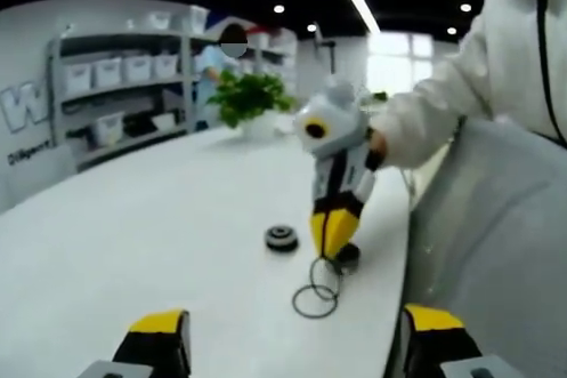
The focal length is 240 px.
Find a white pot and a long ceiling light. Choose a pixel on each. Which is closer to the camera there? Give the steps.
White pot: pixel (258, 129), depth ≈ 94.6 cm
Long ceiling light: pixel (362, 7), depth ≈ 291.3 cm
Compare the depths: 94.6 < 291.3
Closer to the camera: white pot
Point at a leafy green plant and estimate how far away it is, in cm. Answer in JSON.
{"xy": [245, 96], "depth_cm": 86.2}
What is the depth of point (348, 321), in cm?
19.7
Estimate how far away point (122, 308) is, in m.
0.196
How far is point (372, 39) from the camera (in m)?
3.987
